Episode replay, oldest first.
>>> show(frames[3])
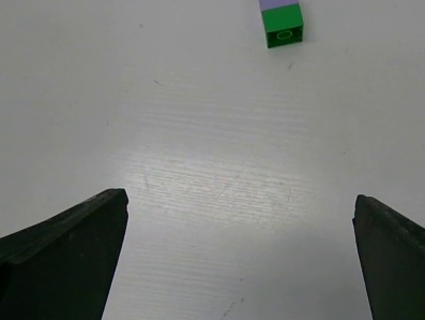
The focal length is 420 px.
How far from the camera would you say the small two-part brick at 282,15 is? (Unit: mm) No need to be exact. The small two-part brick at 282,15 sits about 334 millimetres away.
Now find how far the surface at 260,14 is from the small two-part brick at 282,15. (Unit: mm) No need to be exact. roughly 40 millimetres
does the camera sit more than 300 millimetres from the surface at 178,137 Yes
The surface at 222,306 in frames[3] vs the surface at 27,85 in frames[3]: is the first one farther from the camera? No
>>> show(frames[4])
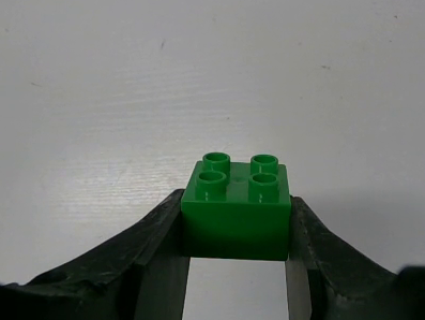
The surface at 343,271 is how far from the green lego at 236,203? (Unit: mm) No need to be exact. Around 48 millimetres, point to point.
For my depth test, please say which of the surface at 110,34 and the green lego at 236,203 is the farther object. My answer is the surface at 110,34.
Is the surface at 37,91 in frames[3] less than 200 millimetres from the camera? No
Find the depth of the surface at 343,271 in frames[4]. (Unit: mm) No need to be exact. Approximately 77 millimetres.
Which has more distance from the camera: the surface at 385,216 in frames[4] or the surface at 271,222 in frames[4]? The surface at 385,216 in frames[4].
